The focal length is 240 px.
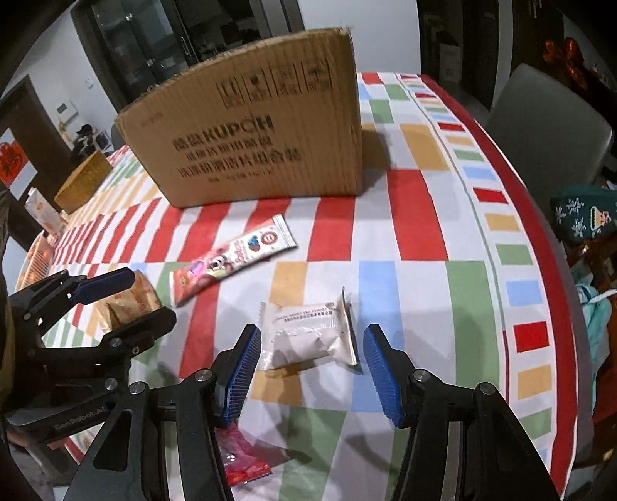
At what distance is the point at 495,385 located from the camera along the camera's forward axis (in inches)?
4.38

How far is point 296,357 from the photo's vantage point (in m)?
0.137

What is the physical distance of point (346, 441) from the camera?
119mm

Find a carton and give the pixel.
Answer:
(42,216)

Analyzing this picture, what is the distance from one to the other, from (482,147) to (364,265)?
25.1 centimetres

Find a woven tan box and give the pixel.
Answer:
(81, 181)

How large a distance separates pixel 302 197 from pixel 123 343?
0.647 ft

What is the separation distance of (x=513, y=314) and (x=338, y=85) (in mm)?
208

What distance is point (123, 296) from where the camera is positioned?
17.5 centimetres

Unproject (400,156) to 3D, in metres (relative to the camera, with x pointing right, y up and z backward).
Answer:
(0.102, 0.125, -0.239)

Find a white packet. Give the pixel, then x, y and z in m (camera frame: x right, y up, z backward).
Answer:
(309, 335), at (-0.002, -0.040, -0.131)

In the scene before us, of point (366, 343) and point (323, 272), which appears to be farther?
point (323, 272)

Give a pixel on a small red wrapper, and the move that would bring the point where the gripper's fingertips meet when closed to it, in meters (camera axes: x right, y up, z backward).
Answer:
[241,459], offset (-0.043, -0.077, 0.029)

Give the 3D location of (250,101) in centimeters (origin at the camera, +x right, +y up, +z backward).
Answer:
(-4.4, 11.8, -13.7)

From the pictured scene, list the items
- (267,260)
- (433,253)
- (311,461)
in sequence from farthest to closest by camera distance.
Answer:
(267,260) > (433,253) > (311,461)

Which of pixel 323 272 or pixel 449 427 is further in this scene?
pixel 323 272

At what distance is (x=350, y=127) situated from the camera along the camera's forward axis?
15.1cm

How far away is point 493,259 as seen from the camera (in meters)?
0.157

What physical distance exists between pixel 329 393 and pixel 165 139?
9.85 inches

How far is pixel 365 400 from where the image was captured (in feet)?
0.429

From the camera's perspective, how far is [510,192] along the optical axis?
18.5cm

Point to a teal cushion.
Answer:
[586,216]
